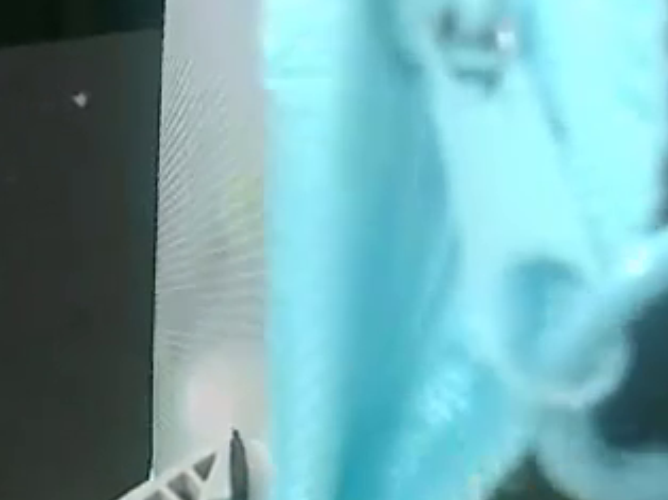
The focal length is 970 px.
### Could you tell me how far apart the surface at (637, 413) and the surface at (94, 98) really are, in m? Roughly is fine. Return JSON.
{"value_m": 0.27}

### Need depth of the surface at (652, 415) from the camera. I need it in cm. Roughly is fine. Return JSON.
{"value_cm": 29}

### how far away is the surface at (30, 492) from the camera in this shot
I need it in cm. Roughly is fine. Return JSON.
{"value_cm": 29}

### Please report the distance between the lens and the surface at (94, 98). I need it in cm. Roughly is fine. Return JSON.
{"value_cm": 44}

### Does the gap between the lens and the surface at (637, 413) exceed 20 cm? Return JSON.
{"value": true}

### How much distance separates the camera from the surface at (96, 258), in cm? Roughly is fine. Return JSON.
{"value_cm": 36}

